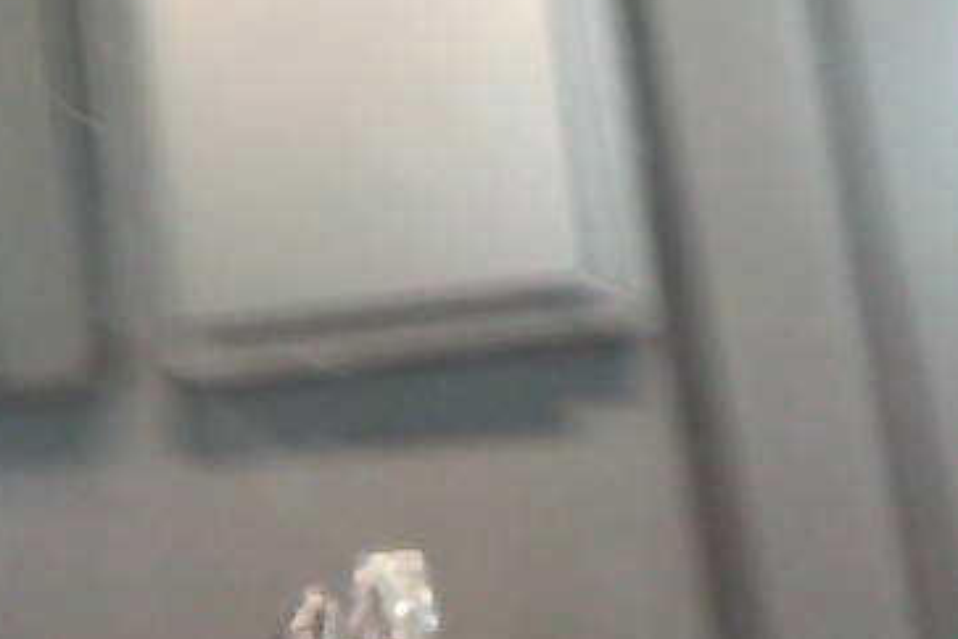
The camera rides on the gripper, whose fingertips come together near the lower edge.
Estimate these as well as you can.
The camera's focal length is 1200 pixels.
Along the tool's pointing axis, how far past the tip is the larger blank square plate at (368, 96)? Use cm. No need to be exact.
12
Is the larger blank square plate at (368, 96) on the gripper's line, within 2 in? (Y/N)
Y
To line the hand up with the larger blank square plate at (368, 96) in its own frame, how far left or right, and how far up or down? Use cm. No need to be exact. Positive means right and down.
(-1, 2)
